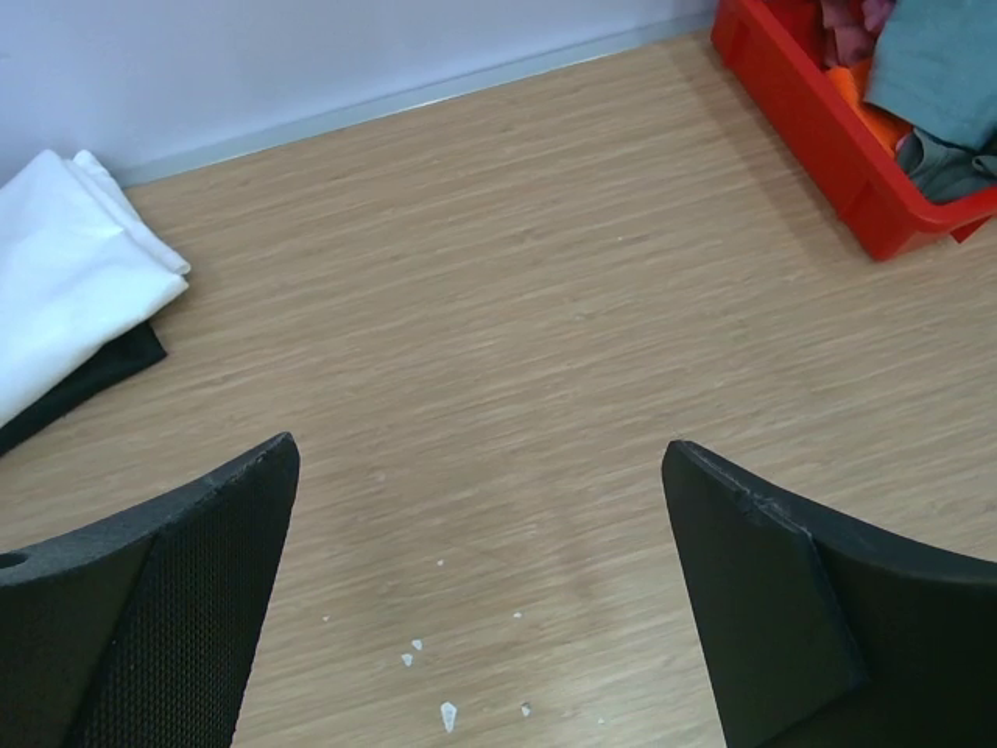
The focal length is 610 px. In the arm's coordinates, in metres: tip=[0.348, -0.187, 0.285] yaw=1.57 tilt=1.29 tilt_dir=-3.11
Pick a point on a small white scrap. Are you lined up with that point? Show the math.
Small white scrap: at (447, 709)
Spot straight below the gripper: (527, 573)
Offset right in the image ≈ -0.049 m
Offset up in the image ≈ -0.079 m
Image right, in the arm's axes = (cos(yaw), sin(yaw)) = (cos(1.57), sin(1.57)) = (0.001, 1.000)
Image up, in the arm's axes = (-sin(yaw), cos(yaw)) = (-1.000, 0.001)
Move = offset right × image right + offset up × image up = -0.049 × (0.001, 1.000) + (-0.079) × (-1.000, 0.001) = (0.079, -0.049) m
New position = tip + move = (0.348, -0.187) + (0.079, -0.049) = (0.427, -0.236) m
Length of the move = √(0.079² + (-0.049)²) = 0.093 m
Lined up (within 0.02 m)? 0.093 ≥ 0.02, so no
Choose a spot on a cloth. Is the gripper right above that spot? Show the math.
Cloth: at (88, 273)
Spot straight below the gripper: (527, 573)
Offset right in the image ≈ -0.320 m
Offset up in the image ≈ 0.211 m
Image right, in the arm's axes = (cos(yaw), sin(yaw)) = (cos(1.57), sin(1.57)) = (0.001, 1.000)
Image up, in the arm's axes = (-sin(yaw), cos(yaw)) = (-1.000, 0.001)
Move = offset right × image right + offset up × image up = -0.320 × (0.001, 1.000) + 0.211 × (-1.000, 0.001) = (-0.211, -0.320) m
New position = tip + move = (0.348, -0.187) + (-0.211, -0.320) = (0.137, -0.507) m
Length of the move = √((-0.211)² + (-0.320)²) = 0.383 m
Lined up (within 0.02 m)? 0.383 ≥ 0.02, so no
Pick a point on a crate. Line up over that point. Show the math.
Crate: at (770, 50)
Spot straight below the gripper: (527, 573)
Offset right in the image ≈ 0.192 m
Offset up in the image ≈ 0.359 m
Image right, in the arm's axes = (cos(yaw), sin(yaw)) = (cos(1.57), sin(1.57)) = (0.001, 1.000)
Image up, in the arm's axes = (-sin(yaw), cos(yaw)) = (-1.000, 0.001)
Move = offset right × image right + offset up × image up = 0.192 × (0.001, 1.000) + 0.359 × (-1.000, 0.001) = (-0.359, 0.192) m
New position = tip + move = (0.348, -0.187) + (-0.359, 0.192) = (-0.011, 0.005) m
Length of the move = √((-0.359)² + 0.192²) = 0.407 m
Lined up before the move (within 0.02 m)? 0.407 ≥ 0.02, so no
